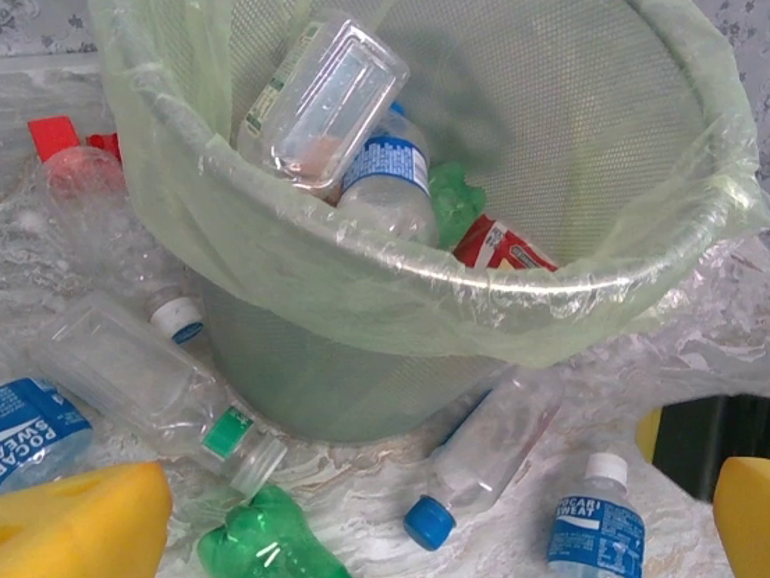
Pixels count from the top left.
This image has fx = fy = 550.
If the gripper slid straight sideways into the green bottle seen at (279, 570), which side of the green bottle seen at (279, 570), as the camera sees it, would take the hit, left or right?
a) left
b) right
Answer: b)
Is the pixel column number of the bin seen at (676, 77) lower than that of the image's centre column?
a) yes
b) no
Answer: b)
